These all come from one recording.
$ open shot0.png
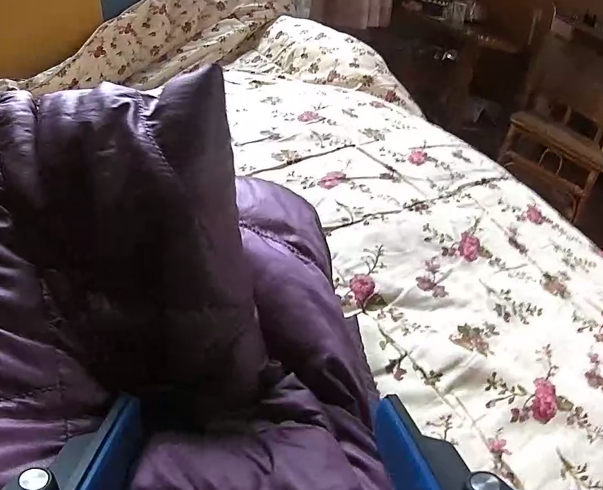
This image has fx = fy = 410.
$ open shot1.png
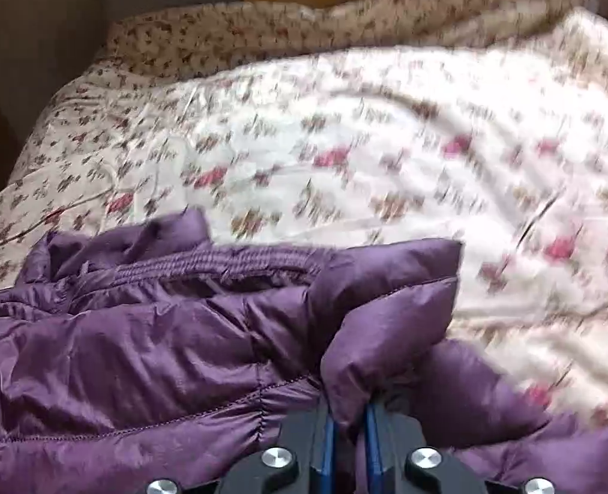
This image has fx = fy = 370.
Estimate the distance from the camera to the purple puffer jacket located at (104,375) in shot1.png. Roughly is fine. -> Approximately 133 mm
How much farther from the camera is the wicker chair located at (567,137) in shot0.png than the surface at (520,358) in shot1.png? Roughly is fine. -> 943 mm
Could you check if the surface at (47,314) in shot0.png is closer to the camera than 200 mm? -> Yes
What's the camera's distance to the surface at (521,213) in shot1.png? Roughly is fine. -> Approximately 223 mm
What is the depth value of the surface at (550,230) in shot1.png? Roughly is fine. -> Approximately 211 mm
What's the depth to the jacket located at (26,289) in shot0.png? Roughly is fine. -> Approximately 100 mm
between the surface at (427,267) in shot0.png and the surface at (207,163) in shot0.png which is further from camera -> The surface at (427,267) in shot0.png
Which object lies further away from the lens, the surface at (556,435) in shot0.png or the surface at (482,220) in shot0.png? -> The surface at (482,220) in shot0.png
